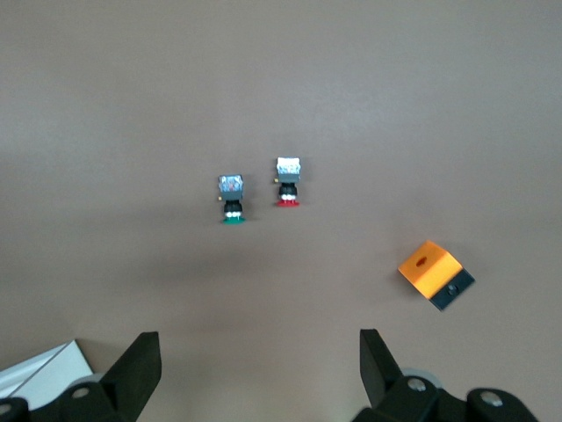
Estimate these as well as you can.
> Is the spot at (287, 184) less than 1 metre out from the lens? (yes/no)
Yes
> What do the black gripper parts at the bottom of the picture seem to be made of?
Probably plastic or painted metal
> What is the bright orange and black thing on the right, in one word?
Block
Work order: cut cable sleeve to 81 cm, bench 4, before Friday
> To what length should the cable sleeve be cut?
81 cm
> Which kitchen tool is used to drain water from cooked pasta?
A colander
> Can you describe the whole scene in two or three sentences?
A plain grey-brown surface holds two small items with pale blue tops, one ending in green and the other in red, near the middle. An orange and black block sits to the right. Black gripper parts reach in from the bottom corners, and a white object shows at the lower left.
